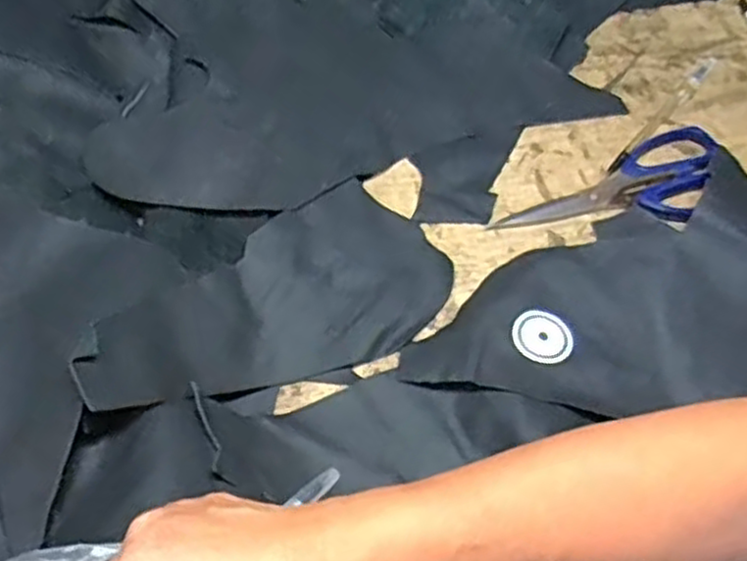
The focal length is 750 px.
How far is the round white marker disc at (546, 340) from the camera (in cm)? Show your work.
Edge pixels: (510, 337), (574, 337)
Actual span ≈ 4.2 cm
Apparent span = 574 − 510 = 64 px
Distance from the camera = focal length × actual span ÷ apparent span = 750 × 4.2 ÷ 64 = 49.2 cm
